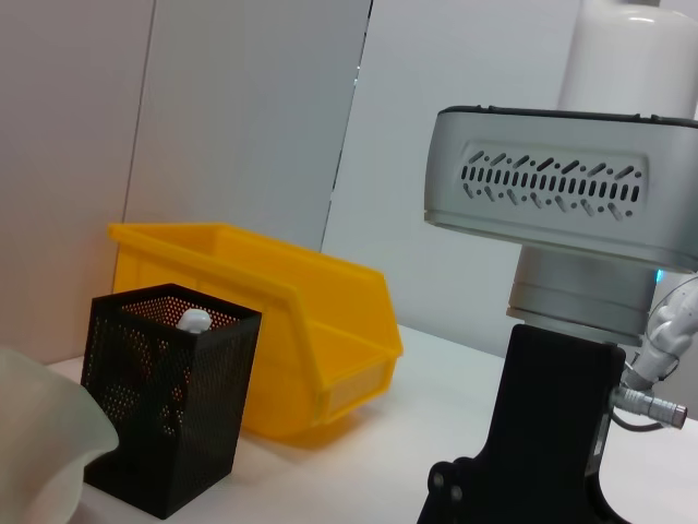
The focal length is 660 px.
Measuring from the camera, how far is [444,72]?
2.800 feet

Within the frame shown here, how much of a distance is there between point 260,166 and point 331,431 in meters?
0.332

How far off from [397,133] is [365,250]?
16.3 centimetres

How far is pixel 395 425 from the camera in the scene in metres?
0.566

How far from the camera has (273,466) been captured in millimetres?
455

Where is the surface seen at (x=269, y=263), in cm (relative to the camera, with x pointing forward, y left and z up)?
(60.9, 6.6, 0.1)

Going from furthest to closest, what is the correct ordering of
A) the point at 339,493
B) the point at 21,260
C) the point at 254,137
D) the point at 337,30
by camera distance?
the point at 337,30, the point at 254,137, the point at 21,260, the point at 339,493

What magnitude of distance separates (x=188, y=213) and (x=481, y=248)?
39.4 centimetres

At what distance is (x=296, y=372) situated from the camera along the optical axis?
462 millimetres

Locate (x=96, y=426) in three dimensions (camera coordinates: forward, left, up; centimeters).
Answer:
(35.5, 13.0, -8.6)

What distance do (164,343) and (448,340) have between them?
0.583 m

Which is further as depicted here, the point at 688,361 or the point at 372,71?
the point at 688,361

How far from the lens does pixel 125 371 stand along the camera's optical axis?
0.370 meters

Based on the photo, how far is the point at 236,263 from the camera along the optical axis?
62.6 cm

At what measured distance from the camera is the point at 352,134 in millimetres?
905

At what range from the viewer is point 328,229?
0.931 m

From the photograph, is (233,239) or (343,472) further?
(233,239)
